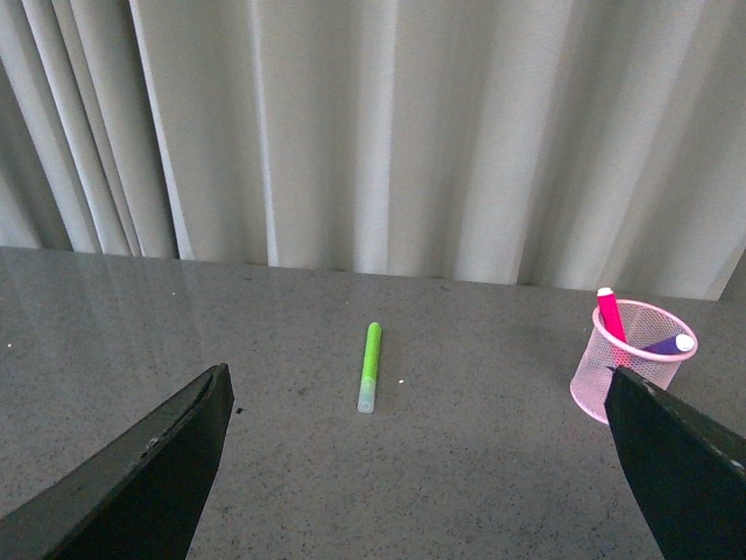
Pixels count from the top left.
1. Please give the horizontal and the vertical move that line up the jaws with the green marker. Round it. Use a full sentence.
The in-plane displacement between the gripper axis and the green marker amounts to 1 in to the left and 10 in down.
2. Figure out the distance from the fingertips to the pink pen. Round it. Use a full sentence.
The gap between the jaw tips and the pink pen is about 15 in.
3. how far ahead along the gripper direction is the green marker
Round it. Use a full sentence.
The axial distance from the jaws to the green marker is 11 in.
